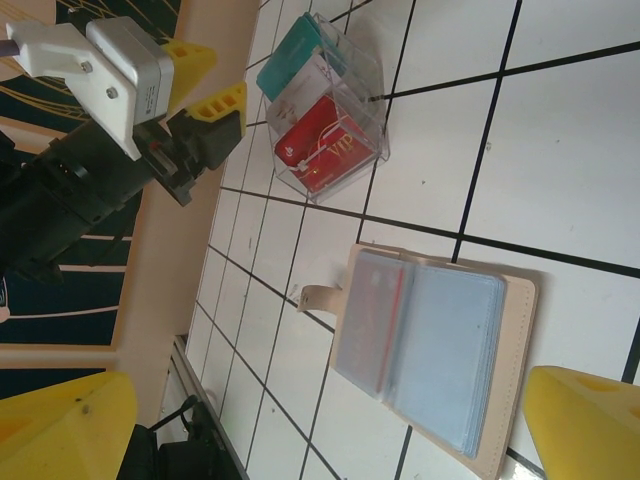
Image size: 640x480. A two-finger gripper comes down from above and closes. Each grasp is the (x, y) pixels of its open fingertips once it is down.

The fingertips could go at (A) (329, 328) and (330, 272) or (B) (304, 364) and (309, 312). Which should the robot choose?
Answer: A

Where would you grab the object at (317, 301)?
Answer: [[324, 327], [329, 273]]

